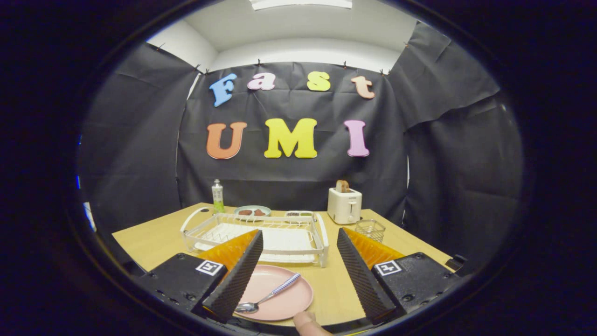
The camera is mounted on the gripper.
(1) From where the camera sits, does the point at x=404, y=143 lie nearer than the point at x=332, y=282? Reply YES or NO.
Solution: NO
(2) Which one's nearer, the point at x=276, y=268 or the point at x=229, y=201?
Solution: the point at x=276, y=268
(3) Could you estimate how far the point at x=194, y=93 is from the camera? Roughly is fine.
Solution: about 861 millimeters
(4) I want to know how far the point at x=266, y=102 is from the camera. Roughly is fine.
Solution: about 962 millimeters
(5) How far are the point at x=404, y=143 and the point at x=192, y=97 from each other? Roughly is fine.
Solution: about 1801 millimeters
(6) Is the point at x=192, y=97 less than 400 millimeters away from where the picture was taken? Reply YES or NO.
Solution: NO
